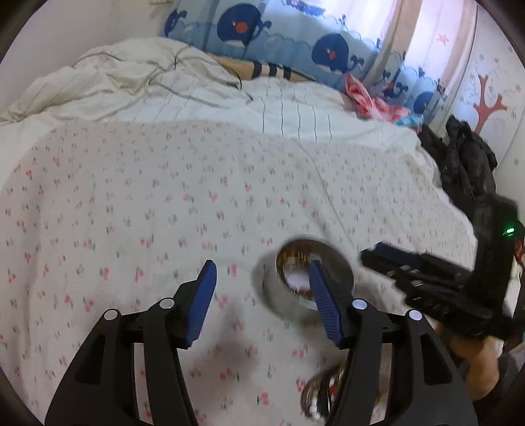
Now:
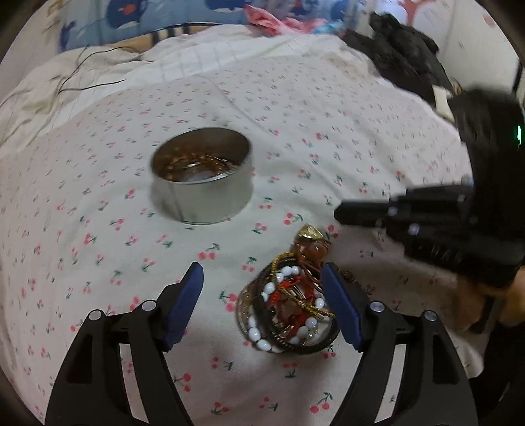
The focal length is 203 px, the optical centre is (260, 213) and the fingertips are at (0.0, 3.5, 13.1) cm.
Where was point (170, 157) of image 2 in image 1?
[283, 257]
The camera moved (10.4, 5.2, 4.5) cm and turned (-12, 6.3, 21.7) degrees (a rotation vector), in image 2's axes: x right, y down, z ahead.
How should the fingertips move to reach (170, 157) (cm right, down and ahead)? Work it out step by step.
Match in image 1: (283, 257)
Lens distortion: too large to triangulate
Depth by eye ≈ 19.5 cm
Right of the camera ≈ -9.7 cm
Down from the camera ≈ -6.0 cm
Offset = (right, down, depth) - fingertips = (-9.7, -6.0, 19.5) - (0.0, 3.5, 13.1) = (-9.7, -9.5, 6.4) cm
Between the fingers? no
